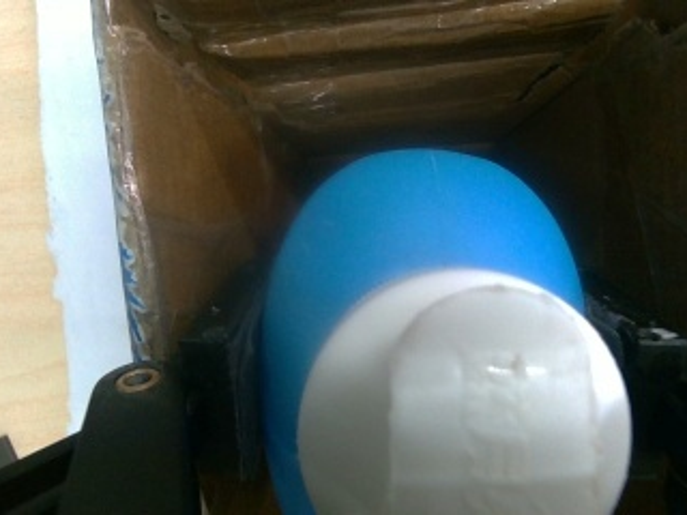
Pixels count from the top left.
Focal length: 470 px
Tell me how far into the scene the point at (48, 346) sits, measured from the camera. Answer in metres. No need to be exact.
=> about 0.27 metres
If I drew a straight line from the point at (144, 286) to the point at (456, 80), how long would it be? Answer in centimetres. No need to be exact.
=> about 10 centimetres
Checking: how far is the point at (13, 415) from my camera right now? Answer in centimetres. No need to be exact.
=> about 27 centimetres
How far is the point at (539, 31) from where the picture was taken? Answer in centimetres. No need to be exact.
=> about 10 centimetres
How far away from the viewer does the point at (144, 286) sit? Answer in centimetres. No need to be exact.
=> about 7 centimetres
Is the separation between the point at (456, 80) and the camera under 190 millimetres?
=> yes
